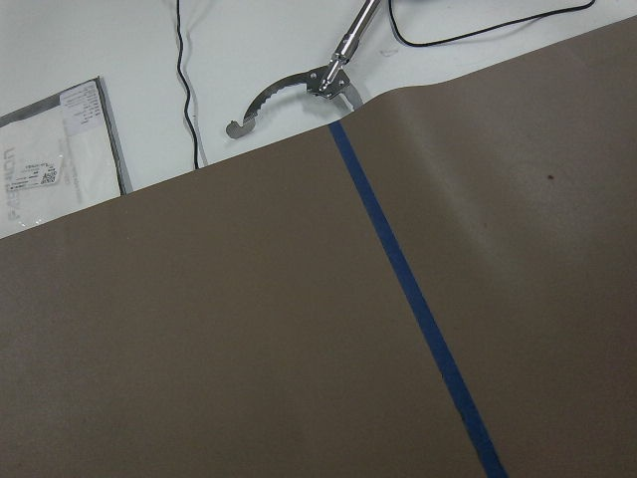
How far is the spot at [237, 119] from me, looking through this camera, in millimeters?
546 mm
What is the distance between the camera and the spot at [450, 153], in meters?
0.343 m
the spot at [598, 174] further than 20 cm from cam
yes
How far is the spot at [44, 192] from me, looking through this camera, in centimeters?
53.2 cm
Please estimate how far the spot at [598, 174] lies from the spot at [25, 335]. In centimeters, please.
41.5 cm
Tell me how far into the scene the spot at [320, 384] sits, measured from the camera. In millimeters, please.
278 mm
